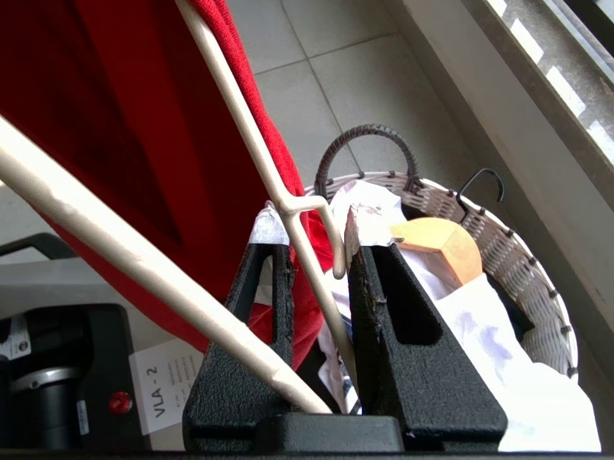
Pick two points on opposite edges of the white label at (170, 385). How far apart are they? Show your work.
Physical size: about 10.1 cm
Edges: (163, 344), (177, 424)
Apparent size = sqrt((177 - 163)^2 + (424 - 344)^2) = 81 px
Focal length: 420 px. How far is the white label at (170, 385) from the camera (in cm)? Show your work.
Depth = focal length * physical size / apparent size = 420 * 10.1 / 81 = 52.4 cm
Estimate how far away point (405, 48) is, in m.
1.100
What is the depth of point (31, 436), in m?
0.554
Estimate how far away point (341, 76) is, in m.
1.076
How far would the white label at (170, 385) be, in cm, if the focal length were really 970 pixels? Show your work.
Depth = focal length * physical size / apparent size = 970 * 10.1 / 81 = 121.0 cm
